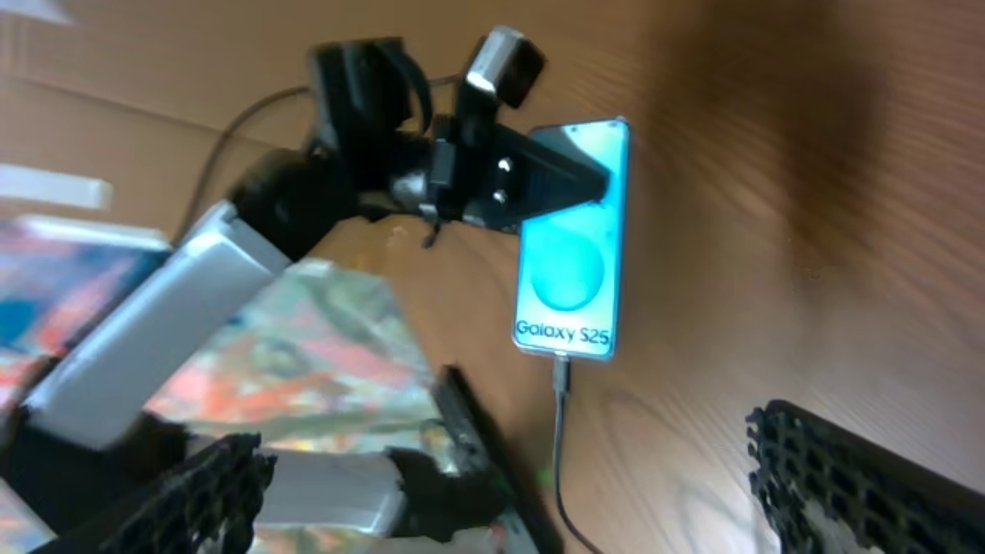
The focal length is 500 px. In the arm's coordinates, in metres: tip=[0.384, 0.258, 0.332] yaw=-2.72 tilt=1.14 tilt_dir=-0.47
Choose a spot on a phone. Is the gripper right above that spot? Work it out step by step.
Phone: at (565, 320)
Going straight down, the gripper lands at: (971, 463)
Gap right in the image ≈ -0.127 m
Gap up in the image ≈ 0.080 m
Image right, in the arm's axes = (cos(yaw), sin(yaw)) = (cos(-2.72), sin(-2.72)) = (-0.912, -0.409)
Image up, in the arm's axes = (-sin(yaw), cos(yaw)) = (0.409, -0.912)
Move = gap right × image right + gap up × image up = -0.127 × (-0.912, -0.409) + 0.080 × (0.409, -0.912) = (0.149, -0.021) m
Goal = tip + move = (0.384, 0.258) + (0.149, -0.021) = (0.533, 0.237) m
Distance to move = √(0.149² + (-0.021)²) = 0.150 m
Lined up (within 0.02 m)? 0.150 ≥ 0.02, so no
